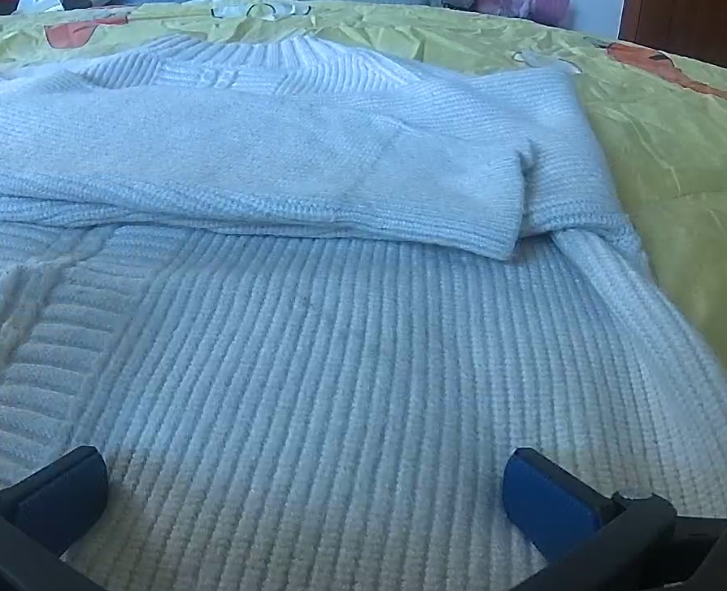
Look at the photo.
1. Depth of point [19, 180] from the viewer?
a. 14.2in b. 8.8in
b. 8.8in
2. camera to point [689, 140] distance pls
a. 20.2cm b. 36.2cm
b. 36.2cm
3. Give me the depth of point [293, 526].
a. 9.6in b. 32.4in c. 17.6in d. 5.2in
d. 5.2in
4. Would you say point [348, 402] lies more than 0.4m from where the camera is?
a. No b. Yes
a. No
